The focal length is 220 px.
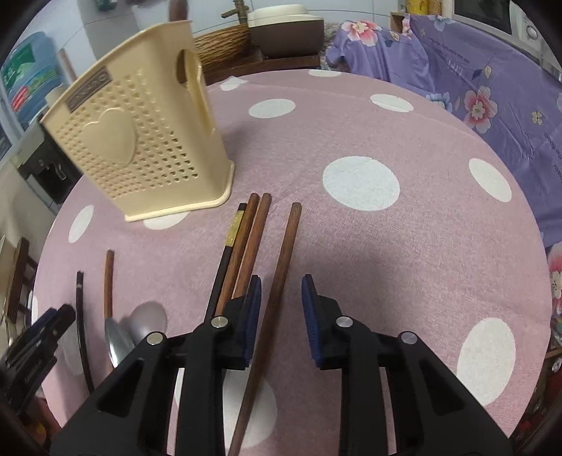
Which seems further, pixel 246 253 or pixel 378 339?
pixel 246 253

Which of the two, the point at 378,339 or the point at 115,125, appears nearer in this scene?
the point at 378,339

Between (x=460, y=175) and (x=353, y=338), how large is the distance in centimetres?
21.5

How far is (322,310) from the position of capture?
0.087 meters

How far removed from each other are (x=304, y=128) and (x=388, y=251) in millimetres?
175

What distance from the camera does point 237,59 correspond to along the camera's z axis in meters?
0.591

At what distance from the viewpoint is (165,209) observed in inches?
7.47

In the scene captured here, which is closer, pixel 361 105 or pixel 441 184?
pixel 441 184

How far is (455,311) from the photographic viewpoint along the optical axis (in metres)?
0.104

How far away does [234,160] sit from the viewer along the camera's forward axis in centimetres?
22.1

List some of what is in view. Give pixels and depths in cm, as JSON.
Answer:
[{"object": "lone brown chopstick", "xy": [281, 277], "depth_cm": 14.0}]

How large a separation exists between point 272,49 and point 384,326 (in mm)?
712

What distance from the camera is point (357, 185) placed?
0.177 meters

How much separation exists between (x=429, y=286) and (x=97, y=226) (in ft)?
1.174

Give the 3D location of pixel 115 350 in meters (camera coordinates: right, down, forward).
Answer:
(-0.122, 0.092, 0.104)

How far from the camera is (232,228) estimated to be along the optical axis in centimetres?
16.5

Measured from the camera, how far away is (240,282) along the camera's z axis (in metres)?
0.139

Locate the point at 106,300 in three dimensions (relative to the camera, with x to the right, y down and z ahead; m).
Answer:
(-0.162, 0.069, 0.142)
